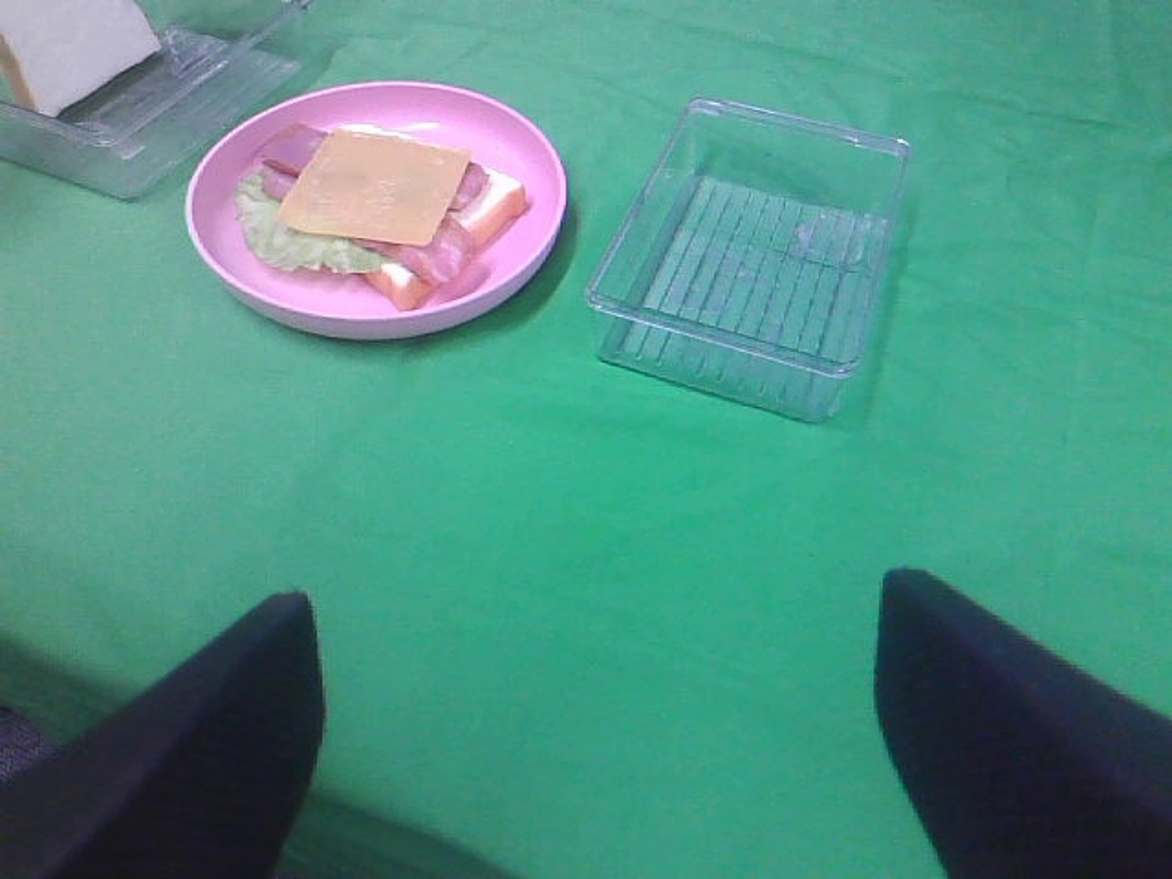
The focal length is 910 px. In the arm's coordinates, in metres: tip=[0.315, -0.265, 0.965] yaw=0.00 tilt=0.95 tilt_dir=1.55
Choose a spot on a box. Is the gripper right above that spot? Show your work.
Box: pixel (749, 255)
Spot straight below the gripper: (549, 875)
Offset right in the picture ≈ 0.112 m
Offset up in the picture ≈ 0.322 m
Picture right, in the arm's axes = (cos(yaw), sin(yaw)) = (cos(0.00), sin(0.00)) = (1.000, 0.000)
Picture up, in the arm's axes = (-sin(yaw), cos(yaw)) = (0.000, 1.000)
Move = offset right * picture right + offset up * picture up = 0.112 * (1.000, 0.000) + 0.322 * (0.000, 1.000) = (0.112, 0.322) m
Target = tip + move = (0.315, -0.265) + (0.112, 0.322) = (0.427, 0.057) m
Length of the move = sqrt(0.112^2 + 0.322^2) = 0.341 m
Lined up (within 0.02 m)? 0.341 >= 0.02, so no
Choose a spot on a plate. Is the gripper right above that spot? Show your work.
Plate: pixel (218, 255)
Spot straight below the gripper: (549, 875)
Offset right in the picture ≈ -0.176 m
Offset up in the picture ≈ 0.293 m
Picture right, in the arm's axes = (cos(yaw), sin(yaw)) = (cos(0.00), sin(0.00)) = (1.000, 0.000)
Picture up, in the arm's axes = (-sin(yaw), cos(yaw)) = (0.000, 1.000)
Move = offset right * picture right + offset up * picture up = -0.176 * (1.000, 0.000) + 0.293 * (0.000, 1.000) = (-0.176, 0.293) m
Target = tip + move = (0.315, -0.265) + (-0.176, 0.293) = (0.139, 0.028) m
Length of the move = sqrt((-0.176)^2 + 0.293^2) = 0.342 m
Lined up (within 0.02 m)? 0.342 >= 0.02, so no
